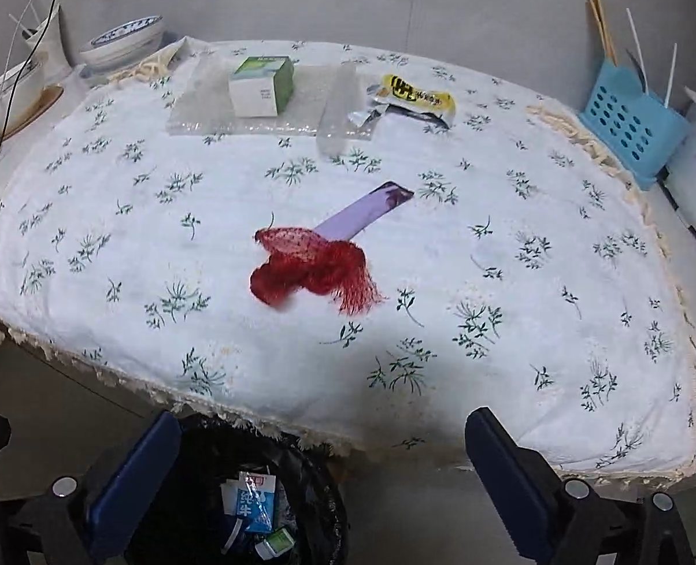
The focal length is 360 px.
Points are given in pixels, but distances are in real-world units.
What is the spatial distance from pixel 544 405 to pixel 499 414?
1.43 inches

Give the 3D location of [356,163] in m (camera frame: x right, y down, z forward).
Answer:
(0.009, -0.109, 0.315)

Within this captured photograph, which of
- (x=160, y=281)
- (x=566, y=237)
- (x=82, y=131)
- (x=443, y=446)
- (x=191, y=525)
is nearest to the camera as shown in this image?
(x=443, y=446)

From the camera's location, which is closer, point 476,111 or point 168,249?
point 168,249

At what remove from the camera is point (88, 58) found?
370mm

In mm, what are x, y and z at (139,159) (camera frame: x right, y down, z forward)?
(-215, -135, 313)

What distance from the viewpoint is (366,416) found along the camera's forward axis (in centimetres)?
19.7

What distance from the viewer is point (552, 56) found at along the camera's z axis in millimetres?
415

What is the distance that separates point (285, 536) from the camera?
479 mm

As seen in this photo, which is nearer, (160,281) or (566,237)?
(160,281)

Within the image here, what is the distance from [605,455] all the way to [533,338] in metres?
0.108

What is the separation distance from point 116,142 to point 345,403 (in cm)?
38.5

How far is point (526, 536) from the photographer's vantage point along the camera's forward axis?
6.0 cm

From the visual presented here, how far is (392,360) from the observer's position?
8.46 inches

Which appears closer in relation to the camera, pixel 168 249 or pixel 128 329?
pixel 128 329

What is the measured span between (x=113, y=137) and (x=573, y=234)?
1.699 feet

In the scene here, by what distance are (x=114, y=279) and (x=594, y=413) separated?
0.374m

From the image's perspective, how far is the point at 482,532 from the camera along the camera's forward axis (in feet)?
2.538

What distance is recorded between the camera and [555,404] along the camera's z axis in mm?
201

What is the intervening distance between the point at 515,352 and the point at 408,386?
83 mm

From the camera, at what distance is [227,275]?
24.0 cm

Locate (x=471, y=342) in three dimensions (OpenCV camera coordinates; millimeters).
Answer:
(83, 39, 225)

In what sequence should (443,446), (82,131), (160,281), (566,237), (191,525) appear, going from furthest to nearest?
(191,525)
(82,131)
(566,237)
(160,281)
(443,446)
